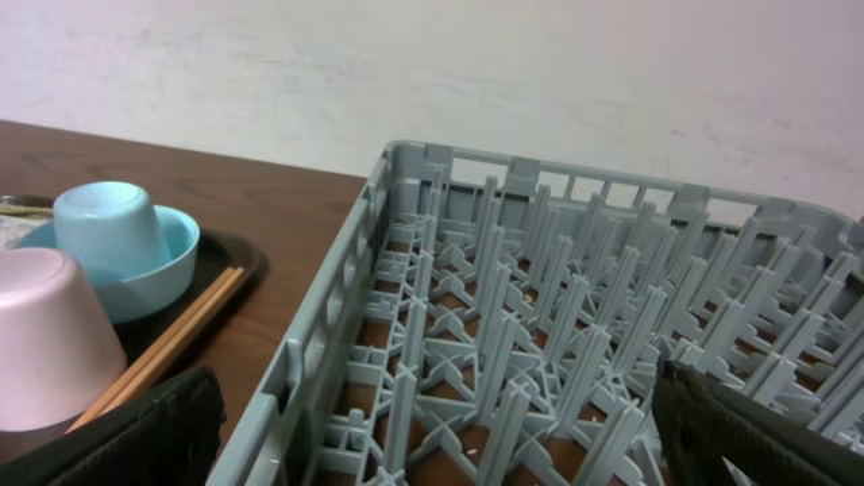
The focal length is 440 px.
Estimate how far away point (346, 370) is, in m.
0.30
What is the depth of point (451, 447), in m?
0.26
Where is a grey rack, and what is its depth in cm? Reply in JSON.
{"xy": [481, 326], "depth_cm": 34.0}
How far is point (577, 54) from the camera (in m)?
0.52
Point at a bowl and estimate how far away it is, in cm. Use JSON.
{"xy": [61, 350], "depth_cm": 23.6}
